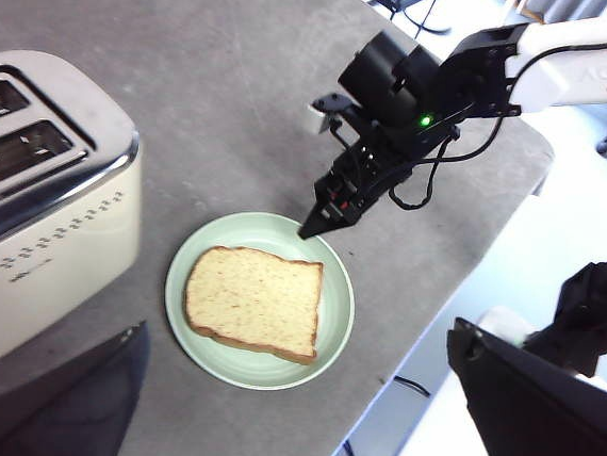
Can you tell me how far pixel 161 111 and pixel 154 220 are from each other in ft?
0.596

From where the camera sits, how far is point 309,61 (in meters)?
0.829

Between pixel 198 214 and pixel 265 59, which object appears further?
pixel 265 59

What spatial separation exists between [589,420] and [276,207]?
55.8 cm

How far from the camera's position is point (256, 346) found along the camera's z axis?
489 mm

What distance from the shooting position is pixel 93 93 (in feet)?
1.299

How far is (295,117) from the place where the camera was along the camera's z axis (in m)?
0.738

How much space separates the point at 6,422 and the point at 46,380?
0.051 ft

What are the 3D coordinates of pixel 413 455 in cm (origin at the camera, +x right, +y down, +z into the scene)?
(11.2, 23.1, 48.9)

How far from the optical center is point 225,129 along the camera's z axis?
0.682 m

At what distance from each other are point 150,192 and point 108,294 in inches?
5.67

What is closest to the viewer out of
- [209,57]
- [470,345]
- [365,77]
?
[470,345]

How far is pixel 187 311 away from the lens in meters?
0.491

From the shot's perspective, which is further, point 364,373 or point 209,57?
point 209,57

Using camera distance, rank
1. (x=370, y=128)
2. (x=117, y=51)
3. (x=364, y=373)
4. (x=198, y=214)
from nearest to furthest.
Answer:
(x=370, y=128)
(x=364, y=373)
(x=198, y=214)
(x=117, y=51)

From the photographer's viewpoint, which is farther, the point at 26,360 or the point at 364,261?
the point at 364,261

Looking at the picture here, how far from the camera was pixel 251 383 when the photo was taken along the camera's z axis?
47.5 centimetres

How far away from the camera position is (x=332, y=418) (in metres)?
0.490

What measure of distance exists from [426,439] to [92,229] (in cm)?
38.7

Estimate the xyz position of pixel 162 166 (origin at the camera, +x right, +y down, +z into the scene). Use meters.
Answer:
(-0.179, -0.077, 0.614)

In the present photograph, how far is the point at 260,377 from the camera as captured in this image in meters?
0.483

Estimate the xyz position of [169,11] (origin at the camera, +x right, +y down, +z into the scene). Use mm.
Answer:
(-218, -353, 798)

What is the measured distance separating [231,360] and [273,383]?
4.8 centimetres
